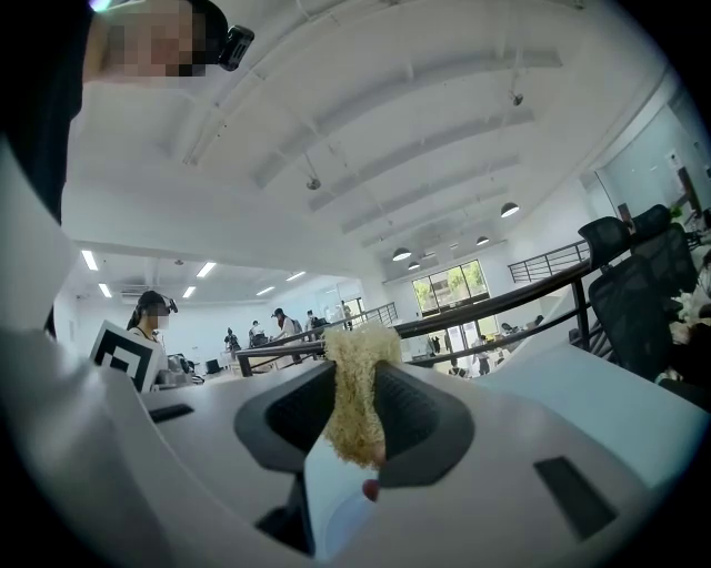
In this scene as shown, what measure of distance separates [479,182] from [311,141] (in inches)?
172.65

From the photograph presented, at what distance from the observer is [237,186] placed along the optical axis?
210.1 cm

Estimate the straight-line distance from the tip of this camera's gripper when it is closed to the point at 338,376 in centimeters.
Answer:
1.7

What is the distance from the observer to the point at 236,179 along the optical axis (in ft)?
6.97

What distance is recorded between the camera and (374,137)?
2.31m

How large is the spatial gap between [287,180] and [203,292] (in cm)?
445.0

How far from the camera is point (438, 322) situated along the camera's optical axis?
78.3cm

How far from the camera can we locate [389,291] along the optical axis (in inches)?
261.61

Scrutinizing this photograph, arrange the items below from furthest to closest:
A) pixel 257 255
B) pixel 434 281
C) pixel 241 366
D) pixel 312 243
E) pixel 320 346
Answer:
1. pixel 434 281
2. pixel 312 243
3. pixel 257 255
4. pixel 241 366
5. pixel 320 346

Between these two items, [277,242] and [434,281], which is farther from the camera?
[434,281]

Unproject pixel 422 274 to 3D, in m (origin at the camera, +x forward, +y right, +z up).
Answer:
(6.120, 2.621, 0.014)

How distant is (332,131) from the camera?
1844mm

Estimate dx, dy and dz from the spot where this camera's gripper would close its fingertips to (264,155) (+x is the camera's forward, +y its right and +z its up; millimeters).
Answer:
(1899, -1361, 1867)

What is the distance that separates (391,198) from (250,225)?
3.40 meters

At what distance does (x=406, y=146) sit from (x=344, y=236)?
311.5cm

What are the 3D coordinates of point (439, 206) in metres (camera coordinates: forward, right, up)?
(4.572, 2.607, 2.106)

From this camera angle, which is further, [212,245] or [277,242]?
[277,242]

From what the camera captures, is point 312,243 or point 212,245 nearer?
point 212,245

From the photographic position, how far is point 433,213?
4.81m

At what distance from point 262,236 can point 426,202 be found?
4245mm

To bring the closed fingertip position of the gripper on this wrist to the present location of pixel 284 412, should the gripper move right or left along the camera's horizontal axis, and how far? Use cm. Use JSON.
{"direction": "left", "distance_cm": 2.3}

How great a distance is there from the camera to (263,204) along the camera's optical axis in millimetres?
2599

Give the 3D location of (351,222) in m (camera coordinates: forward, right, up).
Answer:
(4.811, -0.101, 1.576)

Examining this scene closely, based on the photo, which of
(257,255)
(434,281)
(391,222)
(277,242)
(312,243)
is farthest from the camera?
(434,281)

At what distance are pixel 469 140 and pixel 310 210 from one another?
3821 millimetres

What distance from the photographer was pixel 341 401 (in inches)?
3.79

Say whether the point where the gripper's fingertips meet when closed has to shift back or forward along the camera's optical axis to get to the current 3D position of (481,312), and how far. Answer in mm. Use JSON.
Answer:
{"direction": "forward", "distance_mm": 581}
